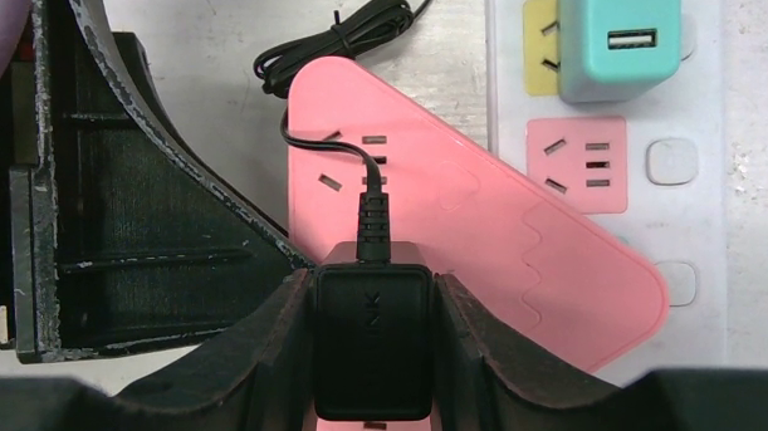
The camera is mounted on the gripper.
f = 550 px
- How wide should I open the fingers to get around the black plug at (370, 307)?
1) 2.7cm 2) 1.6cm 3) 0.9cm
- 1
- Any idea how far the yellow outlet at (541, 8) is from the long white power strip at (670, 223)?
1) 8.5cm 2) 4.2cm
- 1
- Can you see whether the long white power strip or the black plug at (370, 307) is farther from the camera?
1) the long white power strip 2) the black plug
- 1
